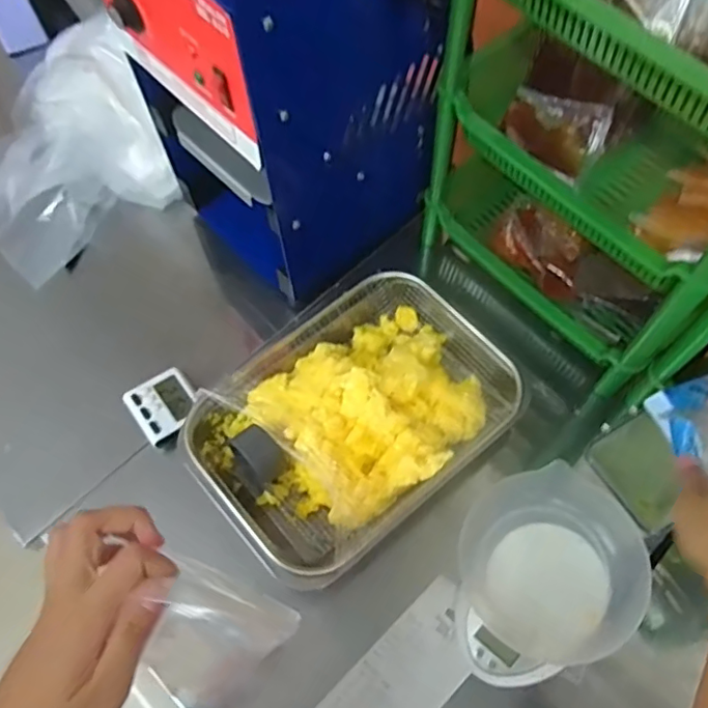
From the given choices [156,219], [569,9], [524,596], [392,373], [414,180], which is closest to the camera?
[569,9]

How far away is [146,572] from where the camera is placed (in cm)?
29.6

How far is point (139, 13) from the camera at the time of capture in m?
0.500

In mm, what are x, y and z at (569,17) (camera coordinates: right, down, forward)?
(147, -225, 431)

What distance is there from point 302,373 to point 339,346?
0.052 meters

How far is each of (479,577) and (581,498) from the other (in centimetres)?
11.8

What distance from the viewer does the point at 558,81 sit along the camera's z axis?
1.934ft

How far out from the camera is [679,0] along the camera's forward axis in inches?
15.49

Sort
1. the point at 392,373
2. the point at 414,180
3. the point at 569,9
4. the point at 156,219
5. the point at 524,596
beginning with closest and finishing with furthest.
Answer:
the point at 569,9, the point at 524,596, the point at 392,373, the point at 414,180, the point at 156,219

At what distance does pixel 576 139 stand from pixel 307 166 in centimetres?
25.3

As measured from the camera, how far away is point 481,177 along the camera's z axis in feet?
2.402

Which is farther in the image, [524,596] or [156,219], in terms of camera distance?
[156,219]

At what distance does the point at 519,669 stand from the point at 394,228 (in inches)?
19.34

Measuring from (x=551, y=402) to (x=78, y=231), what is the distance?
0.650 metres

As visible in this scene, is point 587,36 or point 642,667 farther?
point 642,667

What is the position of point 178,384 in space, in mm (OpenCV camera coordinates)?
(-184, 35, 630)

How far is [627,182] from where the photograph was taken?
1.883ft

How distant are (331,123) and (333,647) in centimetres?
58.6

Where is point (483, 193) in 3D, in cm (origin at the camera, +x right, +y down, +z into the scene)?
(15.8, -18.9, 74.3)

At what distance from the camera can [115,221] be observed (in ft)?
2.612

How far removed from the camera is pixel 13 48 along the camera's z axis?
89.0 centimetres

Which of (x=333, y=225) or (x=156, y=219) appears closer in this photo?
(x=333, y=225)

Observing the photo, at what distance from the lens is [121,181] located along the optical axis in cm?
77.2
